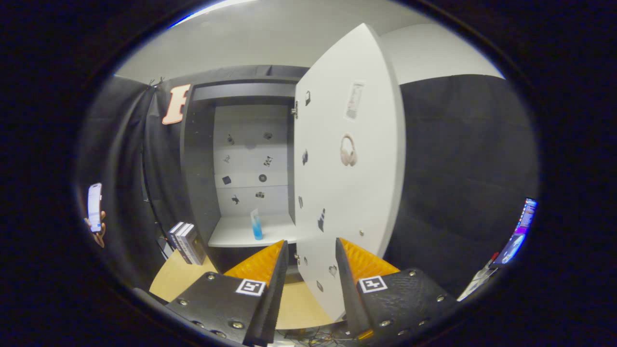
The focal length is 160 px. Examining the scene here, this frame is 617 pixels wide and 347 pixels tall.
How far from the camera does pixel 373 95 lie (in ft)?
0.438

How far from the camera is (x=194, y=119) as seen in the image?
1.278ft

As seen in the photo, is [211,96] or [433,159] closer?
[211,96]

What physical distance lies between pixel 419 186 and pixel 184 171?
3.475 ft

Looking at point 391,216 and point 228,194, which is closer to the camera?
point 391,216

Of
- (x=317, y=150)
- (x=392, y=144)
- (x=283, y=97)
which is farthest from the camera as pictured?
(x=283, y=97)

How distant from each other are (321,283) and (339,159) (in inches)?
14.26

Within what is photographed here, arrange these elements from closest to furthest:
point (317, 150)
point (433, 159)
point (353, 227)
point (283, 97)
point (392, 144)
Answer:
point (392, 144)
point (353, 227)
point (317, 150)
point (283, 97)
point (433, 159)

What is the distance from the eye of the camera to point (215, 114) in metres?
0.608

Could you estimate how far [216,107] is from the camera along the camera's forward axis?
0.596 meters

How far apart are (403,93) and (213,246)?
1.367m

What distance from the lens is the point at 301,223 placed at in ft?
1.518

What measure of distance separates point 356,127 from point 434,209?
80.2 centimetres

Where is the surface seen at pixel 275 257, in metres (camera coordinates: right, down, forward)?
(-0.028, 0.069, 0.106)

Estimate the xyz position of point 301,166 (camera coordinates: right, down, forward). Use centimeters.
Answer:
(-2.9, -3.9, 41.6)

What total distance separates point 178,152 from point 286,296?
0.942m

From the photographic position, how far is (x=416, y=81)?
2.073 ft

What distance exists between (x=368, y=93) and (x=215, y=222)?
72.5cm

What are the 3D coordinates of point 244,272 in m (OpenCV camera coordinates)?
(-0.045, 0.070, 0.080)

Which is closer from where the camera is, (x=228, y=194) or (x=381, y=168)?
(x=381, y=168)

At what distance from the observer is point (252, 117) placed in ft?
2.232

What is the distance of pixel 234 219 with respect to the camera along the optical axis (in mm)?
669

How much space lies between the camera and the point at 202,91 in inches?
14.01
